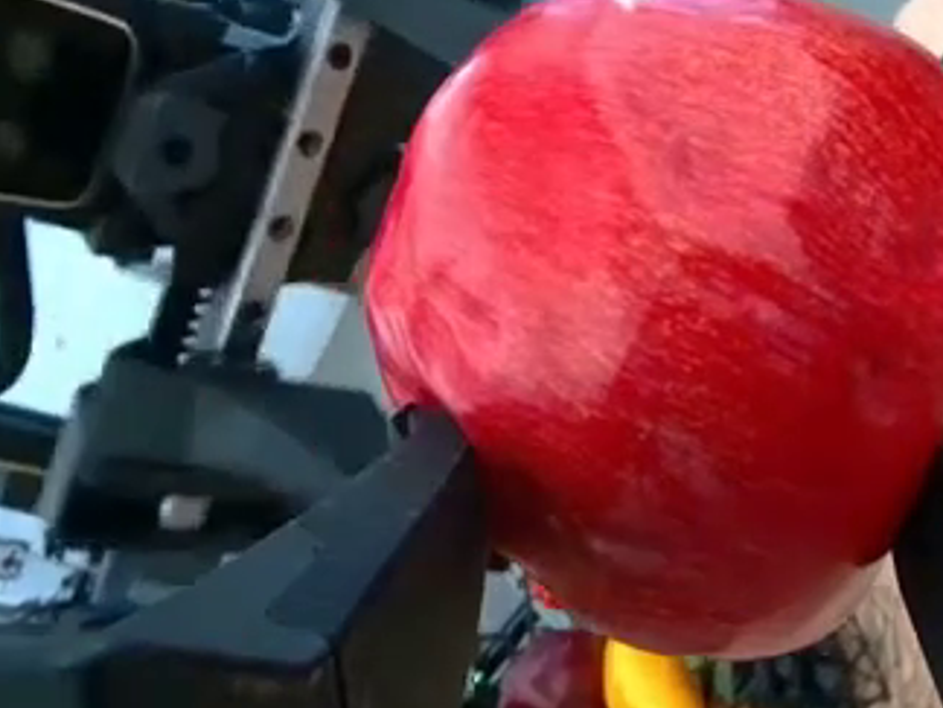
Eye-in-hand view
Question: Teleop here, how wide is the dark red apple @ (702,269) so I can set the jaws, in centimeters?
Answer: It measures about 6.3 centimeters.

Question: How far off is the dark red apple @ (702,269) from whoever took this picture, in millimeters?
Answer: It's 86 millimeters away.

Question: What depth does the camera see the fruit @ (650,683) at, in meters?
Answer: It's roughly 0.545 meters from the lens.

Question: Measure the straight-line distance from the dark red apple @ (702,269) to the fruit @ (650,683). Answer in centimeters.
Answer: About 51.6 centimeters.

